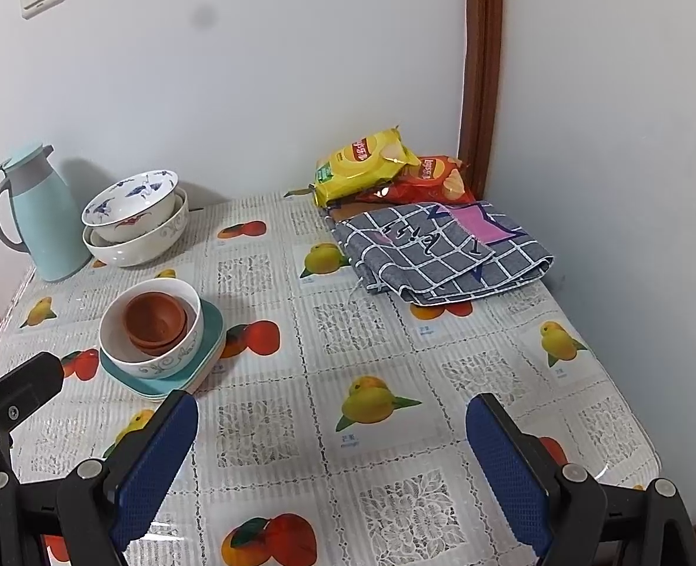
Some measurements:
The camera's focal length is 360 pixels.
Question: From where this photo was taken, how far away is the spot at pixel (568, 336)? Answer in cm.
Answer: approx. 39.1 cm

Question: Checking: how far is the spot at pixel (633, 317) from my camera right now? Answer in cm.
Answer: approx. 41.4 cm

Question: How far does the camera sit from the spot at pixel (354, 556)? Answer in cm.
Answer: approx. 23.6 cm

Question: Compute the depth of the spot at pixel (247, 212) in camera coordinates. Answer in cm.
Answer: approx. 63.0 cm

